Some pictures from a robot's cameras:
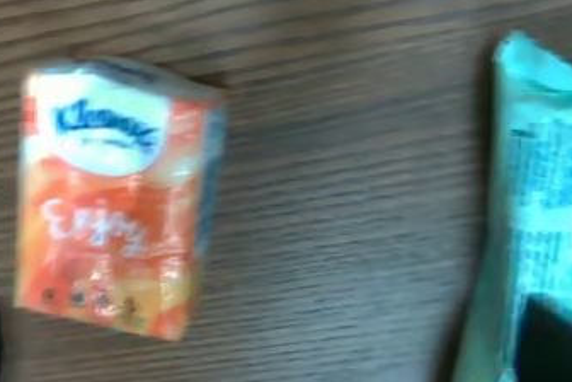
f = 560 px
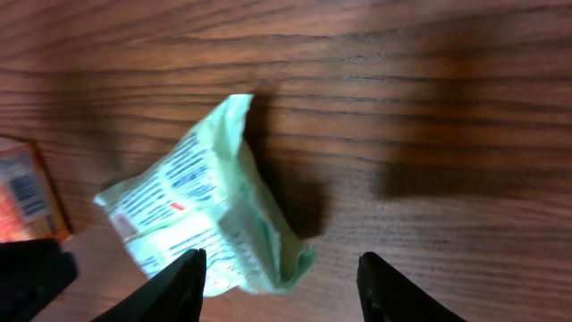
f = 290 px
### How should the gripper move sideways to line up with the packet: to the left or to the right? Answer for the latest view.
left

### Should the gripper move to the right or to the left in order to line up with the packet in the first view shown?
left

